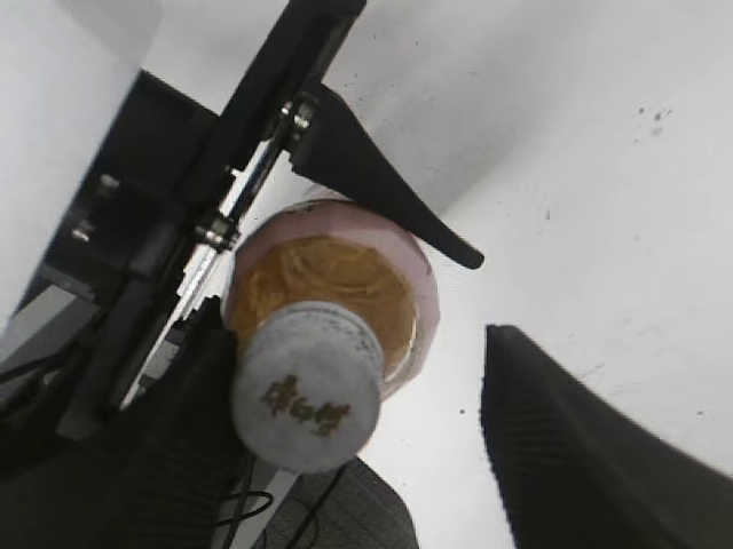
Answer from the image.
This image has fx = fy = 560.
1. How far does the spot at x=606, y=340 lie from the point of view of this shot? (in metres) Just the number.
0.322
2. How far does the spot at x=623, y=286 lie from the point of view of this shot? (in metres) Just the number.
0.316
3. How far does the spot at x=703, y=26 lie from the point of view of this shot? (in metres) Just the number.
0.290
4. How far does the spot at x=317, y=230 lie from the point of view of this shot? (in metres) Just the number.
0.143
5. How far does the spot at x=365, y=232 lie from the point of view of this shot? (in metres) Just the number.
0.146
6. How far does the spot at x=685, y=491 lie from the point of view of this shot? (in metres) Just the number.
0.065
